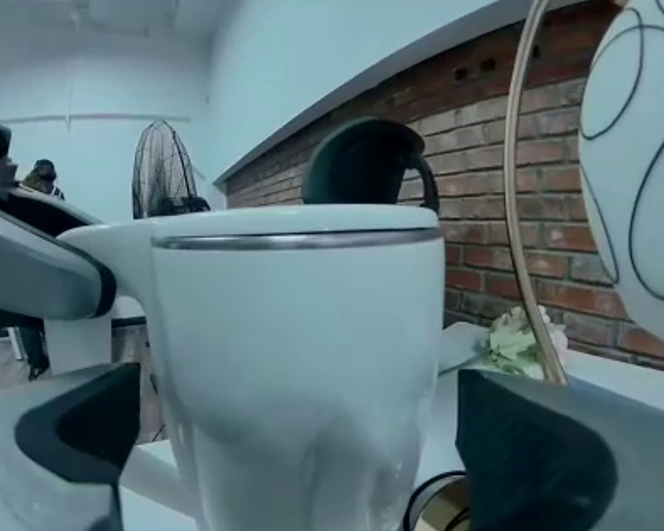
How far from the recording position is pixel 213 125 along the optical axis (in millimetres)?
2065

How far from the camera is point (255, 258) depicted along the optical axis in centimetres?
6.3

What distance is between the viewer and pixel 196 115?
7.105 ft

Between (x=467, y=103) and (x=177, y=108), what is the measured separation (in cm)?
270.0

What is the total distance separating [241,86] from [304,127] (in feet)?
2.436

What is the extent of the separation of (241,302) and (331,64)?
926 mm

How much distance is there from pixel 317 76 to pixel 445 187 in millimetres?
593

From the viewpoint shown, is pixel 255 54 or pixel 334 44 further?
pixel 255 54

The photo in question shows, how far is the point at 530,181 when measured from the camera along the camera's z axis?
0.467 metres

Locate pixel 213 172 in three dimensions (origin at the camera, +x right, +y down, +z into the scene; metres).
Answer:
(-1.142, -0.901, 2.210)

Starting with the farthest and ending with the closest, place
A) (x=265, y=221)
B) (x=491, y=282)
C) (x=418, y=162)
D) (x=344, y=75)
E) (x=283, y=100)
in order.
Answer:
(x=283, y=100) → (x=344, y=75) → (x=491, y=282) → (x=418, y=162) → (x=265, y=221)

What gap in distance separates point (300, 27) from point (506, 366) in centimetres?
126.3

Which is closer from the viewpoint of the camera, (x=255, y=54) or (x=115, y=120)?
(x=255, y=54)

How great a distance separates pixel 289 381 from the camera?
6.8cm

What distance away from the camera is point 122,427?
6.7 centimetres

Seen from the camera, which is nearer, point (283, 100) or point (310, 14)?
point (310, 14)

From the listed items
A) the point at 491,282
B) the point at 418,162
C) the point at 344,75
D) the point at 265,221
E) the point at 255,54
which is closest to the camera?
the point at 265,221

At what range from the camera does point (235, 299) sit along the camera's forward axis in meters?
0.064

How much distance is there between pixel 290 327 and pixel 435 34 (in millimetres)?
688

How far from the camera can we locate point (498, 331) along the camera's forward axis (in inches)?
16.66

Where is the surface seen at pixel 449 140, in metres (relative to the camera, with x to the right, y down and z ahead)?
(0.308, -0.314, 0.596)

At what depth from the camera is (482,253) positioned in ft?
1.897

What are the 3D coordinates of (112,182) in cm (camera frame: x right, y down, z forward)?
(-205.2, -76.4, 180.7)
